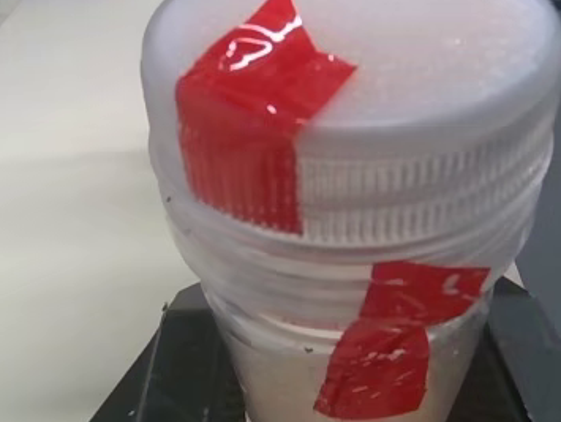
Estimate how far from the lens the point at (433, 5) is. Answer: roughly 6.1 centimetres
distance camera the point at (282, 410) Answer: roughly 6.8 centimetres
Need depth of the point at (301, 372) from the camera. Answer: roughly 6.1 centimetres
